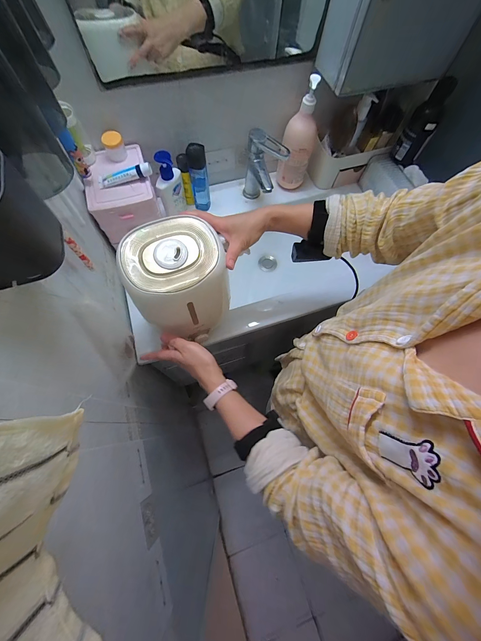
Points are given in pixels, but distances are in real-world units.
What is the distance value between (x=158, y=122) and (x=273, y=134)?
29.9 cm

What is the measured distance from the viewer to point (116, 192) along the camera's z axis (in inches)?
21.41

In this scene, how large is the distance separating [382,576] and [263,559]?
4.126 feet

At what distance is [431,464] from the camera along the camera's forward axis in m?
0.185

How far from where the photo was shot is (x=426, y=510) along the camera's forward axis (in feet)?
0.588

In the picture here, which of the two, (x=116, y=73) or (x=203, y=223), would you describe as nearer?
(x=203, y=223)

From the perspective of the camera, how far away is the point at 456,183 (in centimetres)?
27.8

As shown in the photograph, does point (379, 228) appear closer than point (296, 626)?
Yes

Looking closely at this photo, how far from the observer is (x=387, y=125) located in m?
0.665

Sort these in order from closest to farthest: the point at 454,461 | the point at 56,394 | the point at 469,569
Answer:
the point at 469,569 → the point at 454,461 → the point at 56,394

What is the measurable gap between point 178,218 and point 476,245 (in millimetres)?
371

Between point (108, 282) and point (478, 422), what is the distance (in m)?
0.599

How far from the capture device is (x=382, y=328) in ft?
0.966

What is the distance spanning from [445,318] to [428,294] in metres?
0.035

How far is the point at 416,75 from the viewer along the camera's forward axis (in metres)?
0.694

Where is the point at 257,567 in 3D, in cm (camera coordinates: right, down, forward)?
(7.4, 105.2, 110.5)

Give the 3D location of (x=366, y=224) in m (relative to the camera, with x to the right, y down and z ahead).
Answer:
(0.189, -0.144, 0.388)

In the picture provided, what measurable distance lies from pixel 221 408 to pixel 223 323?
253 mm

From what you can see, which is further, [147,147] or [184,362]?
[147,147]

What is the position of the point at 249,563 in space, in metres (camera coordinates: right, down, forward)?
(0.038, 1.039, 1.108)

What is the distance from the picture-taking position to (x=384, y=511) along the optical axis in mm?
204

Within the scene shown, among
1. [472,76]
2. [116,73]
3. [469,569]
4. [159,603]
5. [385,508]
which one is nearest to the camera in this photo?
[469,569]

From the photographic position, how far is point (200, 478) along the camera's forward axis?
120.2 centimetres
